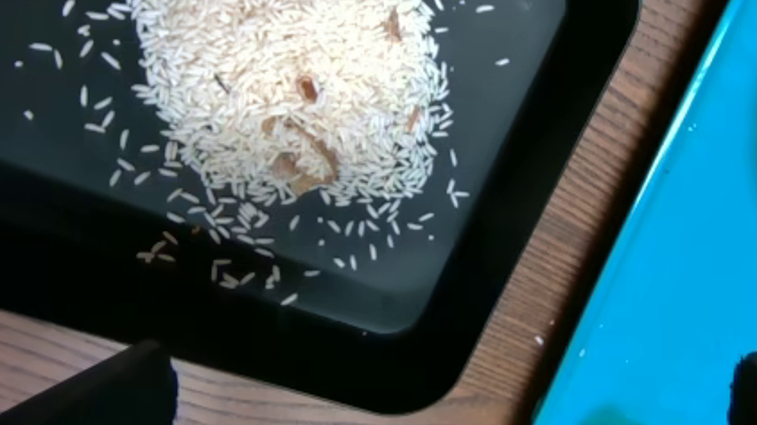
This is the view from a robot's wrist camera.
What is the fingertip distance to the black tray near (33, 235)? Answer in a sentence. I estimate 8in.
